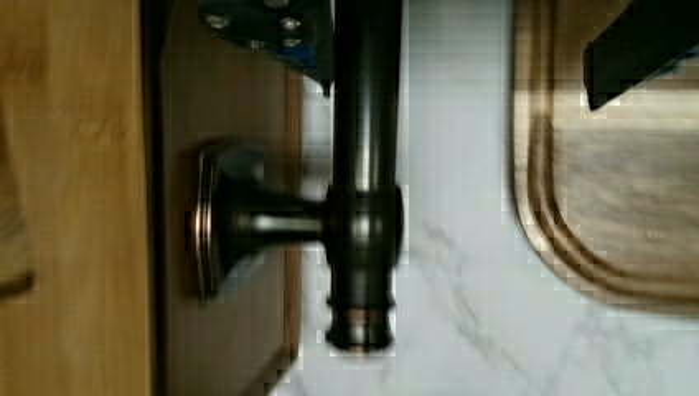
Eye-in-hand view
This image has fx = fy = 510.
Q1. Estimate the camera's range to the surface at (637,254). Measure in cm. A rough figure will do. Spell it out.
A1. twenty-one centimetres

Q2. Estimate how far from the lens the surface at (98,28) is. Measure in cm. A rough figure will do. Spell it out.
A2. thirteen centimetres

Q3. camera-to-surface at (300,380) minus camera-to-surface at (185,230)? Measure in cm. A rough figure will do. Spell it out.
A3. twelve centimetres

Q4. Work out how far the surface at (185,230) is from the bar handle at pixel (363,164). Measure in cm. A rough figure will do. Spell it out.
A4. six centimetres

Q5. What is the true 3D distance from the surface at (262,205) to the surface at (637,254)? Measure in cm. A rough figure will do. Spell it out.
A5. fifteen centimetres

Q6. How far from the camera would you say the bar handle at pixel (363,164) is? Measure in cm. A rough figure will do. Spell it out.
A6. sixteen centimetres

